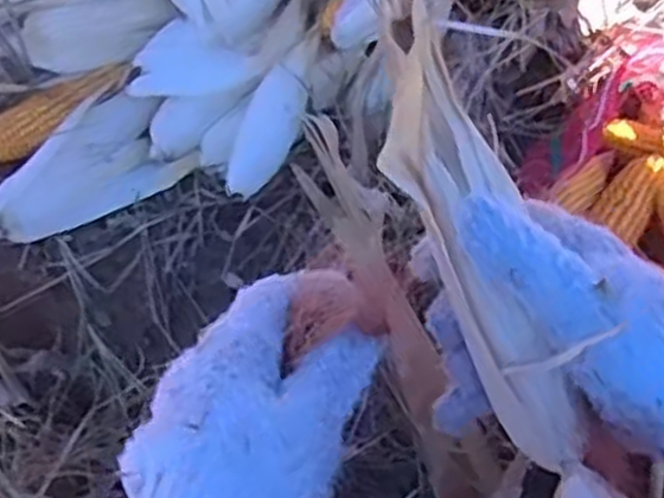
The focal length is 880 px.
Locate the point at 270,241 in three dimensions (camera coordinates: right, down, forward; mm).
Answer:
(-54, -7, 785)

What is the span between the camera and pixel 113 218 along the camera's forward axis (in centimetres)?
78.5

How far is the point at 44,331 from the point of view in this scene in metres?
0.776

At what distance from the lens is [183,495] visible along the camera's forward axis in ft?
1.032

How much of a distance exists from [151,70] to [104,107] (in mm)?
54

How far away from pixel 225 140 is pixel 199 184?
0.045m

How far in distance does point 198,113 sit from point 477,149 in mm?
481

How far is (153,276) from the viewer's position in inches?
30.79

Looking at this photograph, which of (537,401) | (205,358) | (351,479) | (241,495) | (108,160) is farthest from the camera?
(108,160)

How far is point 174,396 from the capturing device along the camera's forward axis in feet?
1.133

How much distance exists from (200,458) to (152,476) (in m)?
0.023

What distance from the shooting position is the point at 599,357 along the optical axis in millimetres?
355

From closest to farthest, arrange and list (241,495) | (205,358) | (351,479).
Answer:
(241,495) → (205,358) → (351,479)

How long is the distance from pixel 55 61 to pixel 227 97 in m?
0.159

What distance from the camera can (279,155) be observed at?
29.46 inches

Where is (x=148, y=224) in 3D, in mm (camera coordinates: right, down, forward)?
(-161, -21, 788)

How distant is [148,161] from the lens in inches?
31.87

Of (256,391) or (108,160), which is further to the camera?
(108,160)

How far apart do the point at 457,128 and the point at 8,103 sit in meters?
0.552

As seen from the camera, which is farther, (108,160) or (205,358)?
(108,160)

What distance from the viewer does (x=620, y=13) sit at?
82.1 cm

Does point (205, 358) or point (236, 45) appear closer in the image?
point (205, 358)

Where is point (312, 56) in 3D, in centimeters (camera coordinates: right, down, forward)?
(-1.7, -17.2, 78.7)
